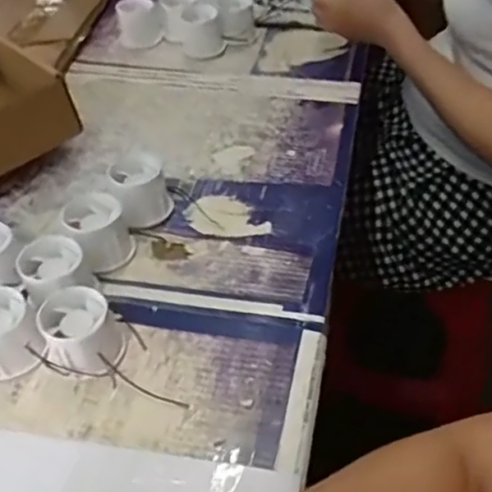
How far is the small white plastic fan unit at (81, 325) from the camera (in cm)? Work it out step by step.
Opposite edges: (37, 327), (126, 327)
Actual span ~ 6.9 cm
Span in the image = 126 - 37 = 89 px
Focal length ~ 590 px
Depth = focal length * actual span / span in the image = 590 * 6.9 / 89 = 45.7 cm
